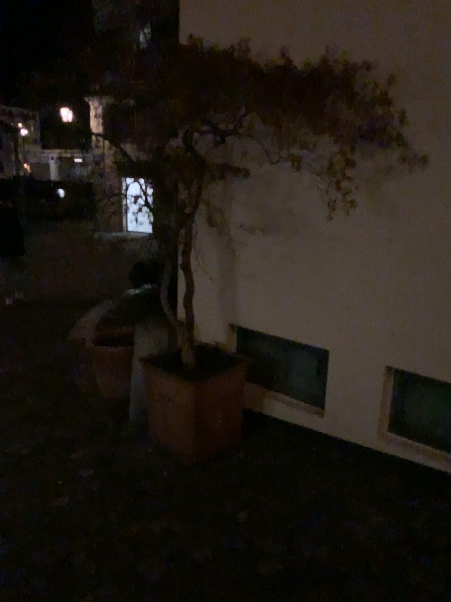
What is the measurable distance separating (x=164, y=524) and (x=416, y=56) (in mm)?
2481

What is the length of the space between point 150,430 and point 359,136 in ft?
6.88

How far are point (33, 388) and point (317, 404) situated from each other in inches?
96.0

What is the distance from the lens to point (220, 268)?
10.6 ft

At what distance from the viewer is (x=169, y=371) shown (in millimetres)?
2803

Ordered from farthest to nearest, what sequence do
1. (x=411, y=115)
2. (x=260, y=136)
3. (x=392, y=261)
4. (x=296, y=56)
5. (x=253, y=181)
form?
1. (x=253, y=181)
2. (x=296, y=56)
3. (x=392, y=261)
4. (x=411, y=115)
5. (x=260, y=136)

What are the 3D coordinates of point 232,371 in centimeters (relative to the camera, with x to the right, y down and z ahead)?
(5, 45, 290)

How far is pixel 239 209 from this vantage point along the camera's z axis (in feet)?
10.2

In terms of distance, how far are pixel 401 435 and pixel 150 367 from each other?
145cm

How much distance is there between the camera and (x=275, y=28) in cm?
275

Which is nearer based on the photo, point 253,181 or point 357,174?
point 357,174

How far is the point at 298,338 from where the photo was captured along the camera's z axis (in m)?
2.99

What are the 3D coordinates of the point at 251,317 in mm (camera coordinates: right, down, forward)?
(175, 150, 3223)

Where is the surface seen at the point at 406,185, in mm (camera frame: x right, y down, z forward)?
(893, -533, 2428)

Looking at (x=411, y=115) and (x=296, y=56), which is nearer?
(x=411, y=115)

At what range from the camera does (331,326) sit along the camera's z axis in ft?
9.30

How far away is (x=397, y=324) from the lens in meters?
2.57

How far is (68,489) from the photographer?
2.63m

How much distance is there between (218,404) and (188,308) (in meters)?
0.73

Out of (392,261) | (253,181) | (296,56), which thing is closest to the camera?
(392,261)

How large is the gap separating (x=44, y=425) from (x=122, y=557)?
156 cm

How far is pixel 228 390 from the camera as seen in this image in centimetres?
289

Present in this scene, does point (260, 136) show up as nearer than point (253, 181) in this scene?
Yes
